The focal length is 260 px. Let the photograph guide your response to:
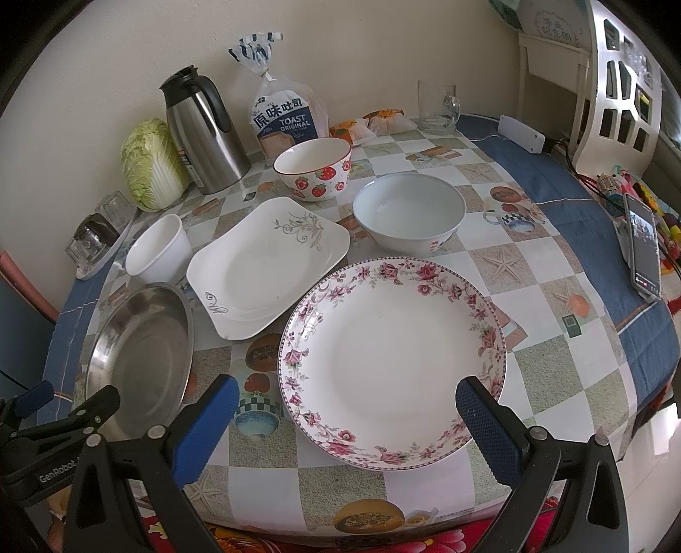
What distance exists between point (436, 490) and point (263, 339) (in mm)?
208

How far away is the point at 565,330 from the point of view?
0.630 feet

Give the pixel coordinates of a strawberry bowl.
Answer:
(313, 168)

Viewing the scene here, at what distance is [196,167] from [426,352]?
512 millimetres

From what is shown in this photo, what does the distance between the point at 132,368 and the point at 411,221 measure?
401 millimetres

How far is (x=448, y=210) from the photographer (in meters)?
0.254

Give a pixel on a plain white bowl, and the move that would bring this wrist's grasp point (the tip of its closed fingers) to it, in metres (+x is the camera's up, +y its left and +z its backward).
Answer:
(409, 211), offset (0.137, -0.072, -0.150)

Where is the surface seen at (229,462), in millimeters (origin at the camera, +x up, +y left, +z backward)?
(-145, 103, -184)

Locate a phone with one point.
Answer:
[645,245]

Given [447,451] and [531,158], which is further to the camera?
[531,158]

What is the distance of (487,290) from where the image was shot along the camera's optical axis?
0.234 metres

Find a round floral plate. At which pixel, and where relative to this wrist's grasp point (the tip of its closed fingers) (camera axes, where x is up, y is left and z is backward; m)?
(392, 362), offset (-0.015, -0.038, -0.082)

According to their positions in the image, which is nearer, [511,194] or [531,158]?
[511,194]

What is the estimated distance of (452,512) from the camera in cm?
13.6

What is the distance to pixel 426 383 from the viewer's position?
0.196 meters

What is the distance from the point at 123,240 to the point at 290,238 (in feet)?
1.647

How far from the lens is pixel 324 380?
0.691 ft

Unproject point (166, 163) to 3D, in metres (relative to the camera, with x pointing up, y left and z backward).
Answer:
(0.282, 0.370, -0.393)

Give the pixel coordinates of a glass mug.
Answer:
(439, 106)

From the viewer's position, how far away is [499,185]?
320mm

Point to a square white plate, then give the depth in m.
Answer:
(266, 264), 0.299 m

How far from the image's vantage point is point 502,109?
474 millimetres

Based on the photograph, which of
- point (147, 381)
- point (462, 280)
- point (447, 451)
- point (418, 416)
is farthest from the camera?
point (147, 381)
